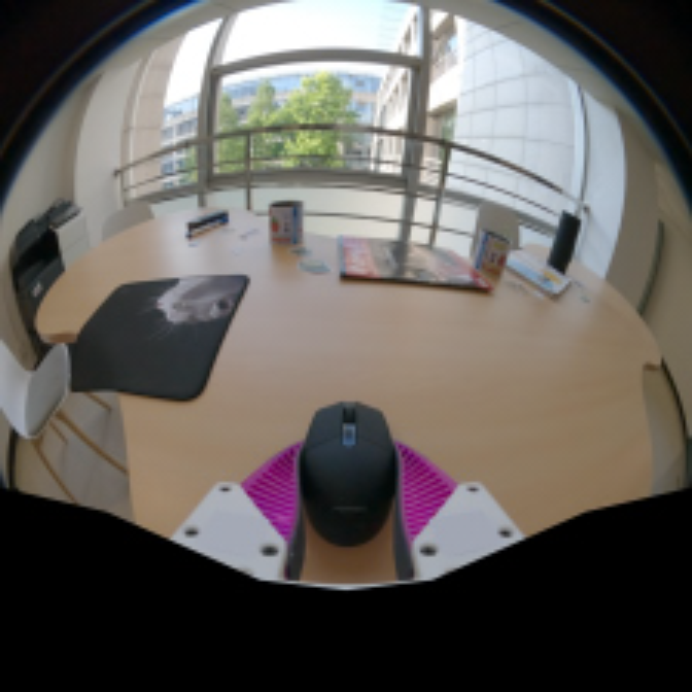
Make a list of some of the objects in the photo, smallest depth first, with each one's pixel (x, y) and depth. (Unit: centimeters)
black mouse pad: [149, 338]; 27.6 cm
small cardboard box: [492, 251]; 47.1 cm
magazine: [359, 257]; 47.3 cm
small cardboard box: [285, 220]; 48.2 cm
magazine: [523, 264]; 58.0 cm
white chair: [495, 217]; 123.7 cm

